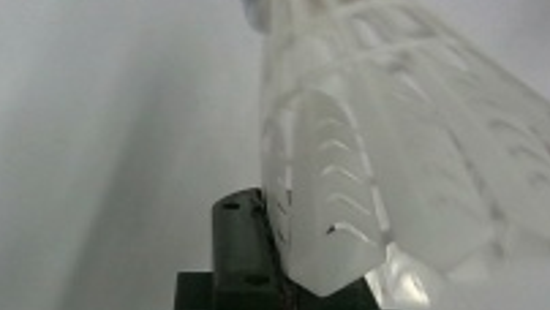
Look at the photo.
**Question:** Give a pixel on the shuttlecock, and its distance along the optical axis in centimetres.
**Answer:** (393,153), 8.5 centimetres

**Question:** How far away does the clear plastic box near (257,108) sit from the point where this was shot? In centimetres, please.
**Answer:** not in the image

